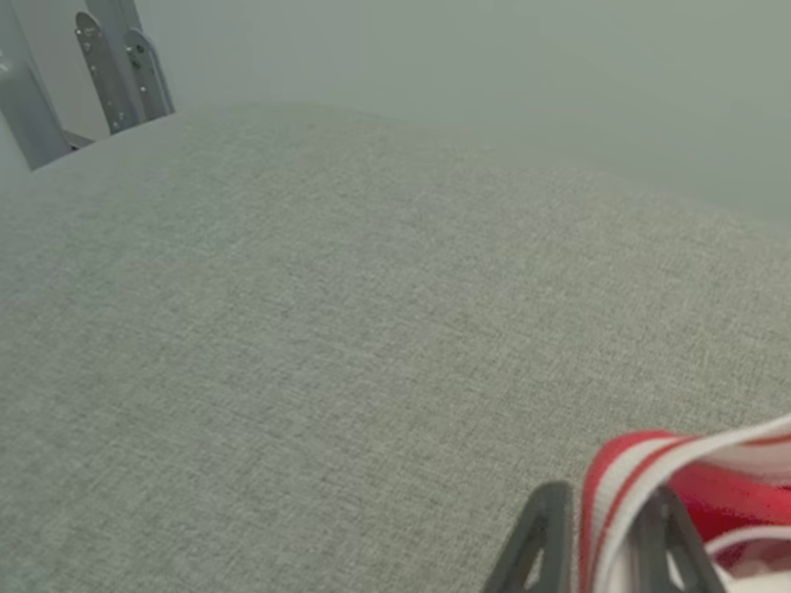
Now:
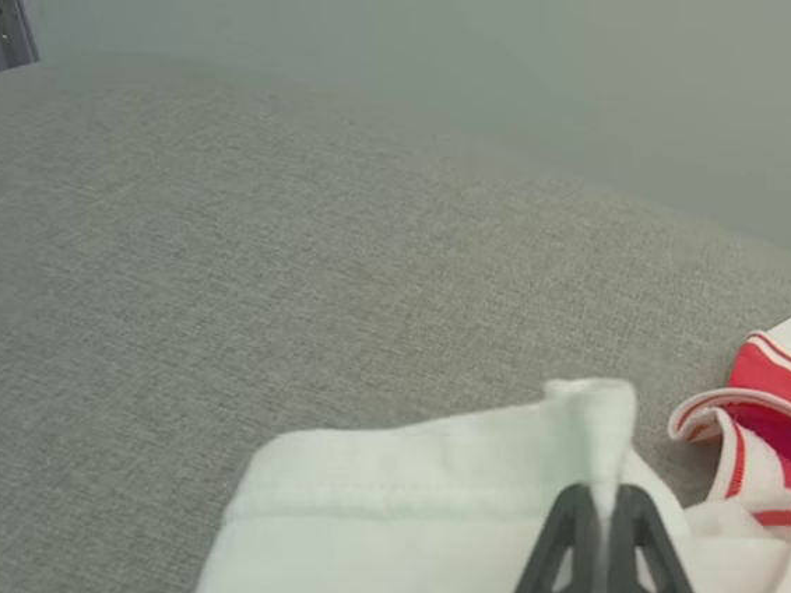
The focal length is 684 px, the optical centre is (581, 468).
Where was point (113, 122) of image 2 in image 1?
[227, 176]
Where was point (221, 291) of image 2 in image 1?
[326, 352]
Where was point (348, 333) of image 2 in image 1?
[454, 394]
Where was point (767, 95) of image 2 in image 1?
out of view
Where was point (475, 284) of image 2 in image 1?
[587, 332]
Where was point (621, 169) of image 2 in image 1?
[734, 182]
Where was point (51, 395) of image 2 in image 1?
[156, 471]
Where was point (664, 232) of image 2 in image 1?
out of view
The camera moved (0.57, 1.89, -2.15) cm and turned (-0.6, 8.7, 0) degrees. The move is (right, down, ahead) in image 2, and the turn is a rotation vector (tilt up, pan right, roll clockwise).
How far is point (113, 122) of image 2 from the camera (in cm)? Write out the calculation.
In image 1: (227, 176)
Lens distortion: too large to triangulate
Estimated depth ≈ 28.0 cm
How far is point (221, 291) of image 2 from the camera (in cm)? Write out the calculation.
In image 1: (326, 352)
Lens distortion: small
Corrected for the turn = (326, 352) rotated by (0.6, -8.7, 0) degrees = (199, 336)
Disparity in y = 336 − 291 = 45 px
Pixels from centre = 336 − 468 = -132 px
Depth = (focal length × move down − pixels from centre × move ahead) ÷ disparity = (684 × 1.89 − (-132) × (-2.15)) ÷ 45 = (1292.76 − 283.8) ÷ 45 = 1008.96 ÷ 45 = 22.4 cm
